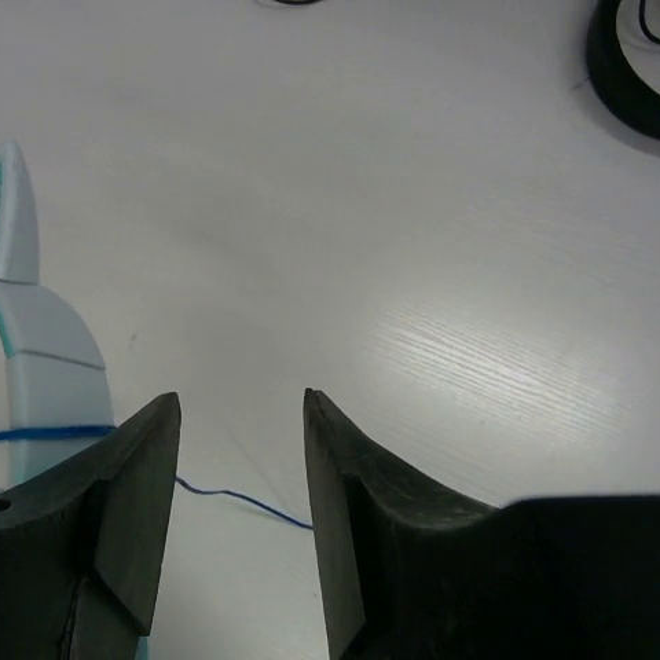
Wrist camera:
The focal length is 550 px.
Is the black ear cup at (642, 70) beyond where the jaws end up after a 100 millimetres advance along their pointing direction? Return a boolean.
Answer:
True
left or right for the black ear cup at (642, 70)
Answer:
right
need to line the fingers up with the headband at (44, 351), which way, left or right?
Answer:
left
